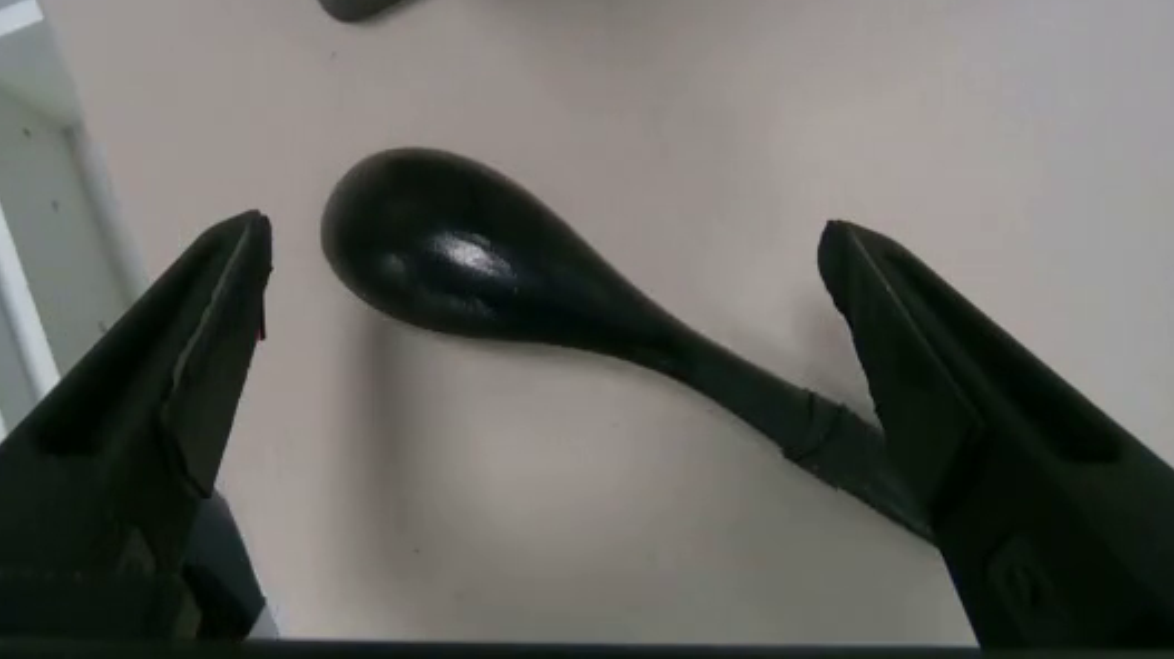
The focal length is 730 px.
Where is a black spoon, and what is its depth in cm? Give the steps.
Position in the image: (591, 312)
Opposite edges: (329, 196), (860, 417)
Apparent size = sqrt((860 - 329)^2 + (417 - 196)^2) = 575 px
True size: about 13.8 cm
Depth = focal length * true size / apparent size = 730 * 13.8 / 575 = 17.5 cm
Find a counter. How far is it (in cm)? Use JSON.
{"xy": [903, 58], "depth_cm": 21.6}
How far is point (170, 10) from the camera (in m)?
0.19
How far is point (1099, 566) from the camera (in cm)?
6.6
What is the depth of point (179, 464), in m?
0.09
